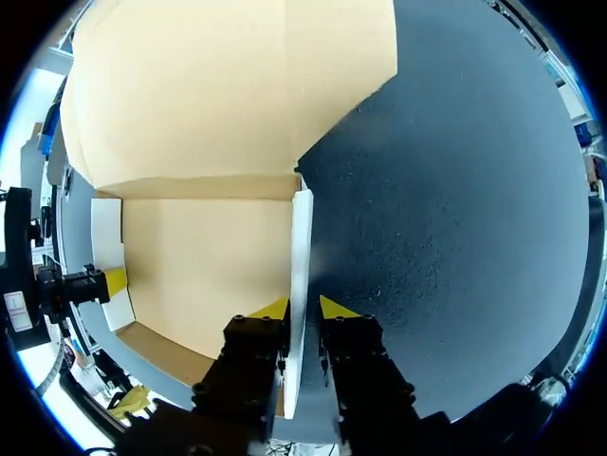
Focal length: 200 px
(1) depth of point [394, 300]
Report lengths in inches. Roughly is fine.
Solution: 4
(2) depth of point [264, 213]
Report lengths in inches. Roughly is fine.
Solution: 5
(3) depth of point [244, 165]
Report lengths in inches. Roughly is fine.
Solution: 5
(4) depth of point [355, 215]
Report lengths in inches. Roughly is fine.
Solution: 5
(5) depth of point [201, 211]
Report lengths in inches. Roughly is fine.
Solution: 5
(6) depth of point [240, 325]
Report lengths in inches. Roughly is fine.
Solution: 3
